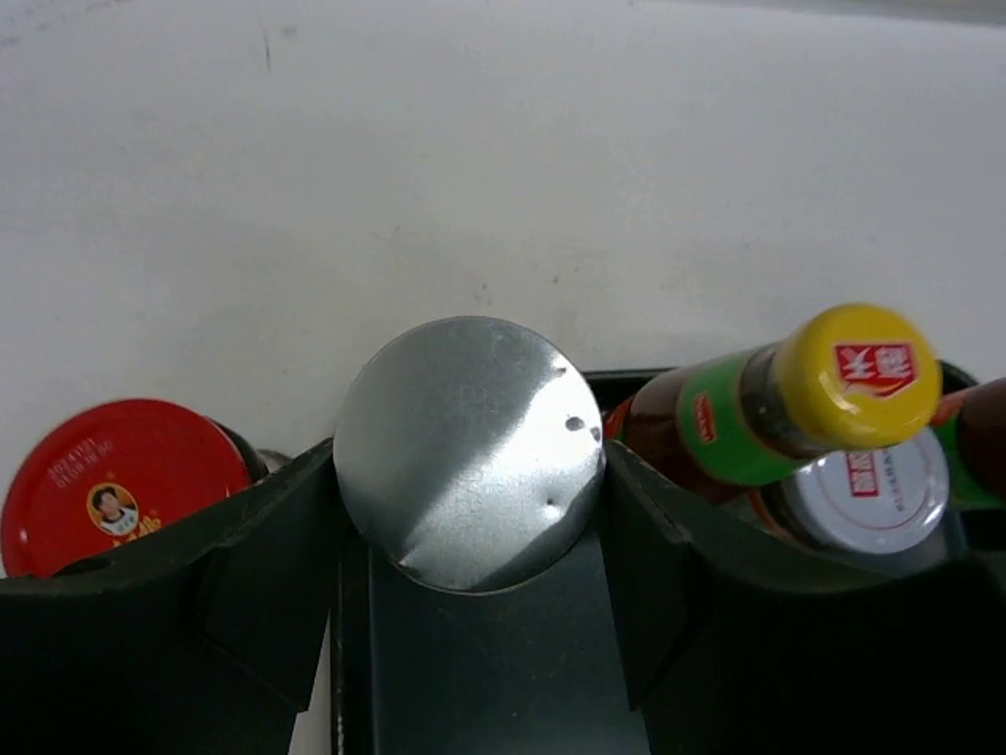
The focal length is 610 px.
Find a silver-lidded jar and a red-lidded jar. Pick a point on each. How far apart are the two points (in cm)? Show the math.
Silver-lidded jar: at (469, 452), depth ~ 13.0 cm
Red-lidded jar: at (134, 464), depth ~ 17.0 cm
Offset in the image plane ~ 9.5 cm
Depth offset = 17.0 - 13.0 = 4.0 cm
Straight-line distance = sqrt(offset in the image plane**2 + depth offset**2) = sqrt(9.5**2 + 4.0**2) = 10.3 cm
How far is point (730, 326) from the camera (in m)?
0.341
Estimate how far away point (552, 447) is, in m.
0.132
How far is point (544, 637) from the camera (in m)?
0.294
